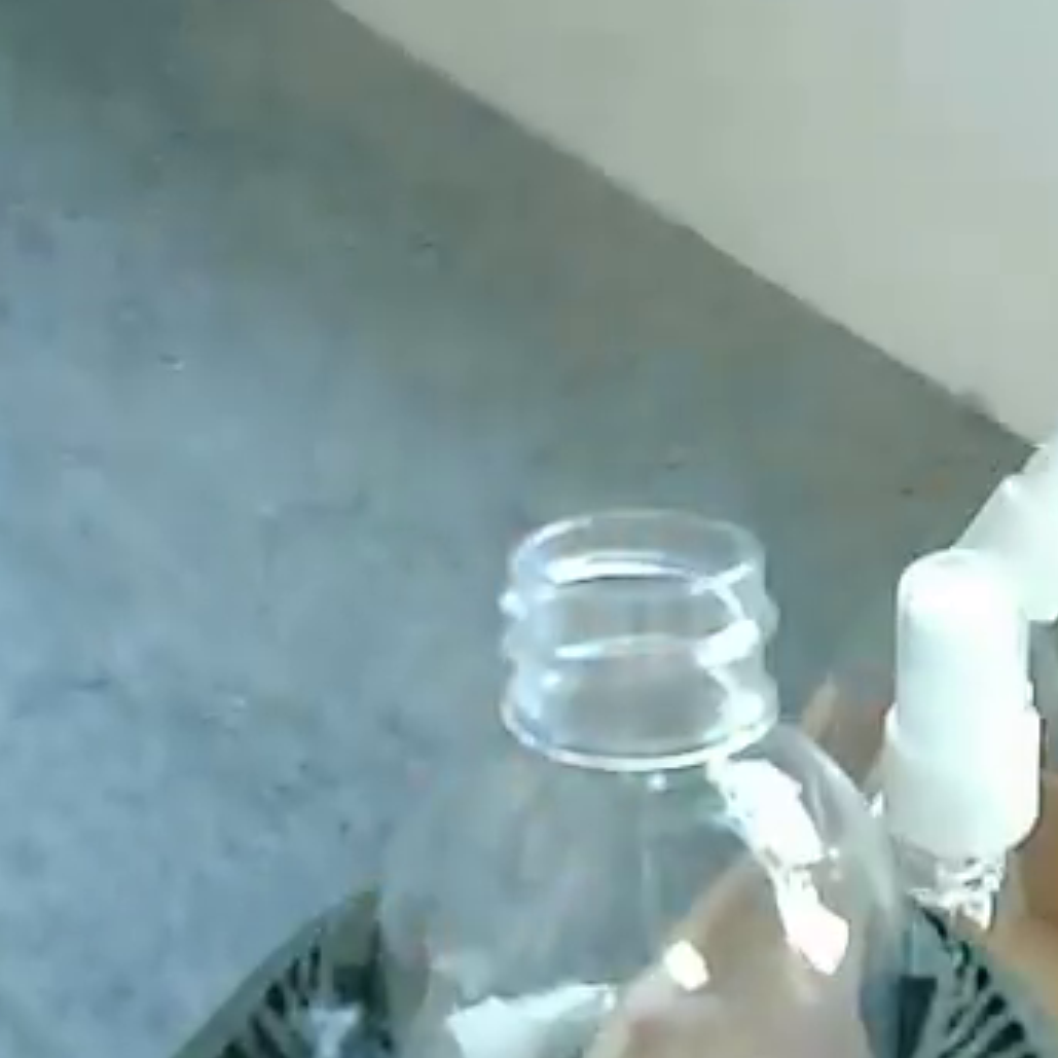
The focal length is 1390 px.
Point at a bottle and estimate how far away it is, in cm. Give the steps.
Position in the image: (643, 908)
Edge pixels: (387, 960), (896, 960)
Span in the image = 896 − 387 = 509 px
Physical span ≈ 4.1 cm
Distance = focal length × physical span / span in the image = 1390 × 4.1 / 509 = 11.2 cm
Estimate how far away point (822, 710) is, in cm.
31.3
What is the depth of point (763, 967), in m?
0.107
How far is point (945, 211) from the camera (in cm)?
48.0
